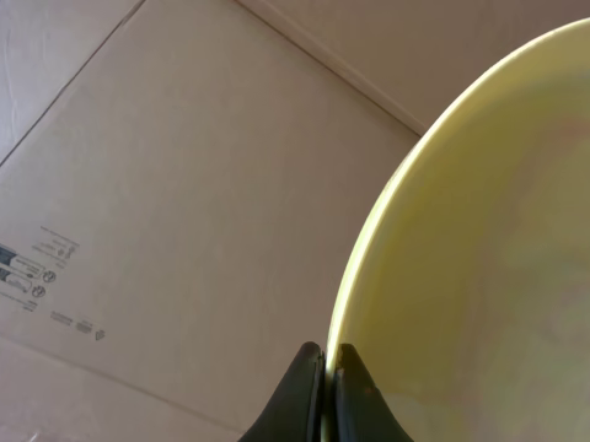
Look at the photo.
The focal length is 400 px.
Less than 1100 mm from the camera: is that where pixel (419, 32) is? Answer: Yes
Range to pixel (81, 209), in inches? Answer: The depth of pixel (81, 209) is 24.0 in.
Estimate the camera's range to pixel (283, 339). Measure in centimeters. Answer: The z-distance from the camera to pixel (283, 339) is 67.4 cm.
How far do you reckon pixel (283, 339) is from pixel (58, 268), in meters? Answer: Straight-line distance, pixel (283, 339) to pixel (58, 268): 0.352 m.
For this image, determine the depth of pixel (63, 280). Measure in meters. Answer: The depth of pixel (63, 280) is 0.591 m.
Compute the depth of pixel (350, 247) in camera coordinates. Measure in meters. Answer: The distance between the lens and pixel (350, 247) is 0.730 m.
